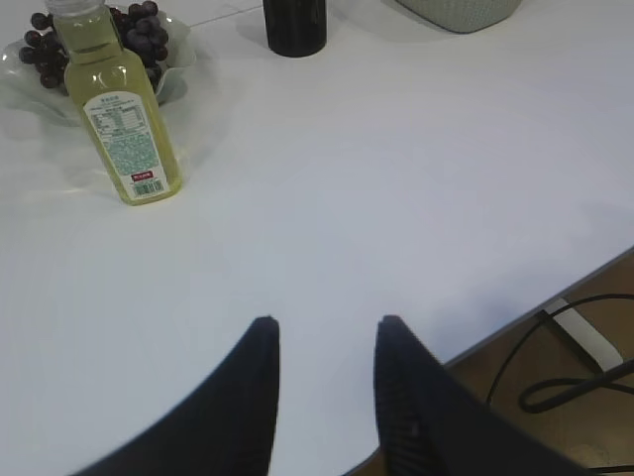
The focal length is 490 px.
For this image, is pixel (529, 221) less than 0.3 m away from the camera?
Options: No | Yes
No
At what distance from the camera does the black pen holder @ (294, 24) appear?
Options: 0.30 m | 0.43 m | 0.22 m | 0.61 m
0.61 m
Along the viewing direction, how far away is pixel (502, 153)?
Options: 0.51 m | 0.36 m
0.51 m
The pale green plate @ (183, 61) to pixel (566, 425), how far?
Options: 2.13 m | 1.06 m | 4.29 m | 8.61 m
1.06 m
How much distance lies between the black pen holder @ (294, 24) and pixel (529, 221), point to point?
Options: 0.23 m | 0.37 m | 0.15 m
0.37 m
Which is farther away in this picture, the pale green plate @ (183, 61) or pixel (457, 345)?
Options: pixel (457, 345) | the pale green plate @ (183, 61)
the pale green plate @ (183, 61)
